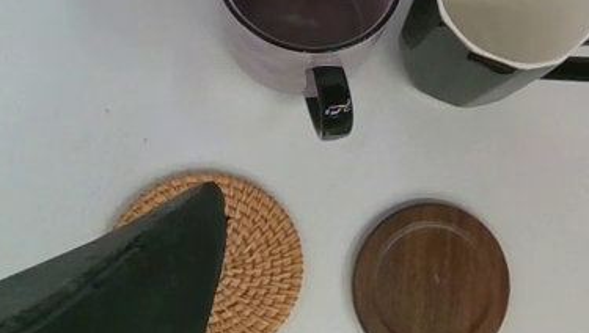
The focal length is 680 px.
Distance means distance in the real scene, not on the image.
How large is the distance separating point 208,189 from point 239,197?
229mm

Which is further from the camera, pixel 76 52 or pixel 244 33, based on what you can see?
pixel 76 52

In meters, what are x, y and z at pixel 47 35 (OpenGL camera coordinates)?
(-0.130, 0.072, -0.391)

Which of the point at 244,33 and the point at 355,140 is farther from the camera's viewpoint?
the point at 355,140

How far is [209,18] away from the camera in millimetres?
398

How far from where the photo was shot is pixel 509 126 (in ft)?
1.300

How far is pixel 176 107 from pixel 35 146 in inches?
2.83

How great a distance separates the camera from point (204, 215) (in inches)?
5.56

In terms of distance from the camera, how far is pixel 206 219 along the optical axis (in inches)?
5.62

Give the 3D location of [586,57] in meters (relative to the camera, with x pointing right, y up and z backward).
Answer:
(0.159, 0.059, -0.343)

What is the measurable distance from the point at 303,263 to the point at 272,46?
126 mm

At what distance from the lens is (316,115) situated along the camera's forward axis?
0.333 metres

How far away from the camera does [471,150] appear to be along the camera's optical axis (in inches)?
15.46

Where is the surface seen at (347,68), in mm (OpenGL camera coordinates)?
(28, 51, -351)

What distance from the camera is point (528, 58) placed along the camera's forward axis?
12.40 inches

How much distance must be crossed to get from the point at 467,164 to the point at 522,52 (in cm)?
8.8

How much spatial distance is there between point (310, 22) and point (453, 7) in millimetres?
86

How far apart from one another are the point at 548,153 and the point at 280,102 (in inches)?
6.49

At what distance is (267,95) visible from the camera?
39.2 centimetres

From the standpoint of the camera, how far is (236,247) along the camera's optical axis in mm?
372
